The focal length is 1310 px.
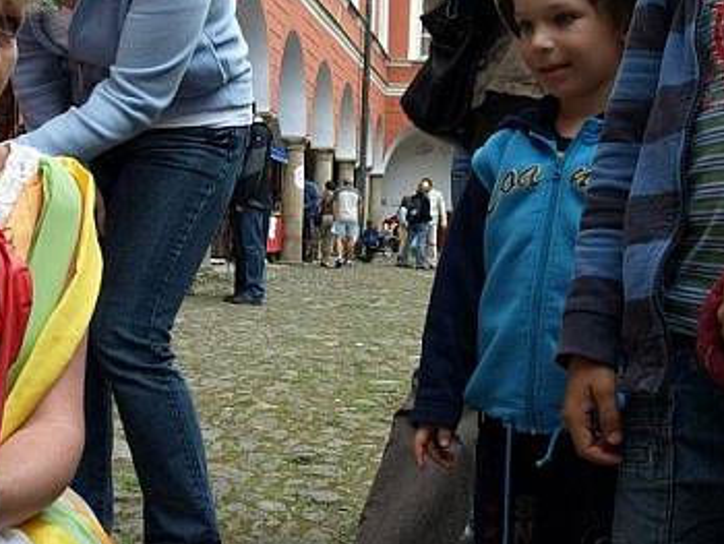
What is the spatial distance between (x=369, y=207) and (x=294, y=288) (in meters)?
21.0

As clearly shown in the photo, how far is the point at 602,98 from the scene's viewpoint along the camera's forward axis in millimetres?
2225

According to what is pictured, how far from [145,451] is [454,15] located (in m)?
1.24

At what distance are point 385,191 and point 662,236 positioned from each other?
128 feet

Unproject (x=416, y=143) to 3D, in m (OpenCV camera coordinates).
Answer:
(1.69, -3.98, 40.46)

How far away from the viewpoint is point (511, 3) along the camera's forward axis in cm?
231

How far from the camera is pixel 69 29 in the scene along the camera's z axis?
3098mm

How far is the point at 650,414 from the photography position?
1776 mm

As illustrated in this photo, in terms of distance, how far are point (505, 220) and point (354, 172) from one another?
31.2 metres

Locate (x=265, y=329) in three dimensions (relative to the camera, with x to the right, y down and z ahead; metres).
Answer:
(-0.70, 0.42, 9.45)

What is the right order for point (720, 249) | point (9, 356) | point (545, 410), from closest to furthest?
point (9, 356)
point (720, 249)
point (545, 410)

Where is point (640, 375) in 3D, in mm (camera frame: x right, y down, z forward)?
(371, 138, 1761)

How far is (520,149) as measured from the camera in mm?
2264

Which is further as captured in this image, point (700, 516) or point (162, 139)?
point (162, 139)

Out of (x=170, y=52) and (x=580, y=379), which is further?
(x=170, y=52)

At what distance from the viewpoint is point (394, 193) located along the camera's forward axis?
41.0 metres

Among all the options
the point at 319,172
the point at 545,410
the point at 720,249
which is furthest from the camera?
the point at 319,172

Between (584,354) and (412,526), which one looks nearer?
(584,354)

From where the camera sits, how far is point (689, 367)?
175cm

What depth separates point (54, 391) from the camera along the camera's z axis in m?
1.76

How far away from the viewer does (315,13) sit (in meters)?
25.4

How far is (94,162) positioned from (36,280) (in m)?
1.32

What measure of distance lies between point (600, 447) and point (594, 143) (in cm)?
57
